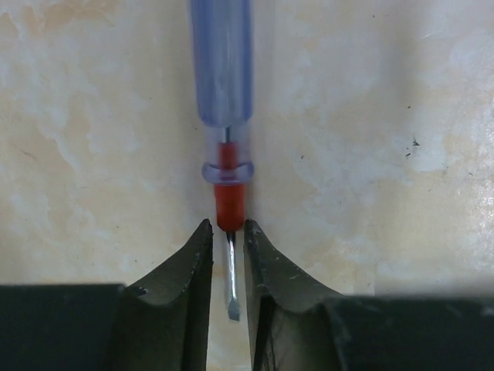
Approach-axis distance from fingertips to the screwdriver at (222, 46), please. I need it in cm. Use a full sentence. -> Only counting the approach direction, the screwdriver at (222, 46) is forward of the fingertip plane by 2.7 centimetres.
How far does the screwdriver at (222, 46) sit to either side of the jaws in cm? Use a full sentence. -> The lateral offset of the screwdriver at (222, 46) from the gripper fingertips is 0.2 centimetres to the left.
